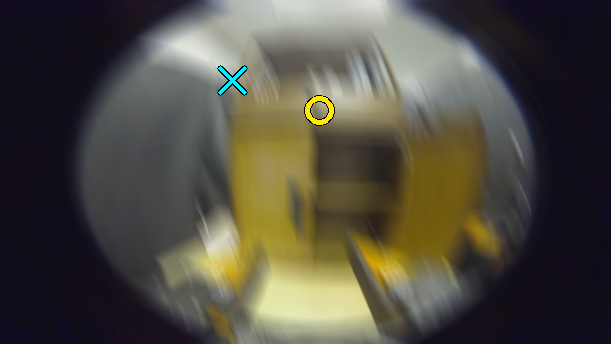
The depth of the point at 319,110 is 434 millimeters.
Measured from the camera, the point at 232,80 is 946 millimeters away.
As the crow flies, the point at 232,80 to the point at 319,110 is 1066 millimeters.
